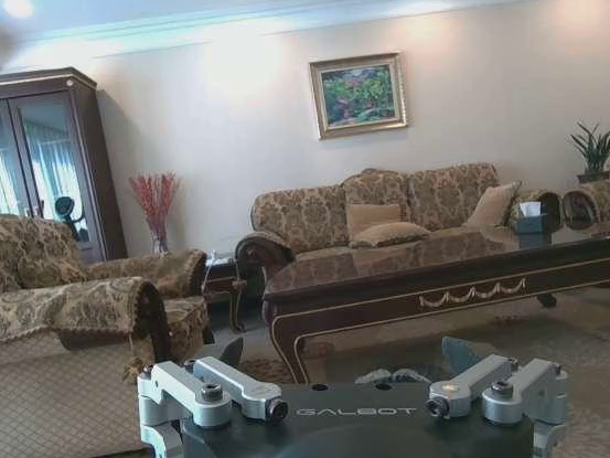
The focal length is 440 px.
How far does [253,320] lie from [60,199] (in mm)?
1741

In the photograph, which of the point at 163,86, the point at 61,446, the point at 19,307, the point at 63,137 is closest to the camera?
the point at 19,307

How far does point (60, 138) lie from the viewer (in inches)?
131.06

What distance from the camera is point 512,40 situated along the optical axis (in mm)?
3822

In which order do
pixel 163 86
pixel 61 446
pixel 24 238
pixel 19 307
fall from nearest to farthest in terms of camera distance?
1. pixel 19 307
2. pixel 61 446
3. pixel 24 238
4. pixel 163 86

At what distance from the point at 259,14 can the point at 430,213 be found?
86.09 inches

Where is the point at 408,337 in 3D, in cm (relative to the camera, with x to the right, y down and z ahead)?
(58.2, 60.7, 239.6)

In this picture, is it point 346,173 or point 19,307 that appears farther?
point 346,173

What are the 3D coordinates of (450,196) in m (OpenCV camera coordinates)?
(1.187, -0.260, 3.513)

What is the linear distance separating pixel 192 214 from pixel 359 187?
143.9 centimetres

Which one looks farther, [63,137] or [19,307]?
[63,137]

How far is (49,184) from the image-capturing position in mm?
3355

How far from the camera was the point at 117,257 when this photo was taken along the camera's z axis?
3.487m

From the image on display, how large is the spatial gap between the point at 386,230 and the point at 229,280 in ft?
3.699

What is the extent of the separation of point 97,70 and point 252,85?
1.270 meters

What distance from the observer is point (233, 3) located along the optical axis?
141.74 inches

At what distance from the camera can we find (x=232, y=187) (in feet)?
12.397

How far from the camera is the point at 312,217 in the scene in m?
3.493

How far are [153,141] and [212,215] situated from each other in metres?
0.784

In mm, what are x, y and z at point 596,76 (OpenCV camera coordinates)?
(2629, -1375, 3859)

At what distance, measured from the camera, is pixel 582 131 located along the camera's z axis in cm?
387.0

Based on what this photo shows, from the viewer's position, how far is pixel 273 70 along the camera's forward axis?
374.8 cm

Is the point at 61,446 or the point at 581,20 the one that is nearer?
the point at 61,446
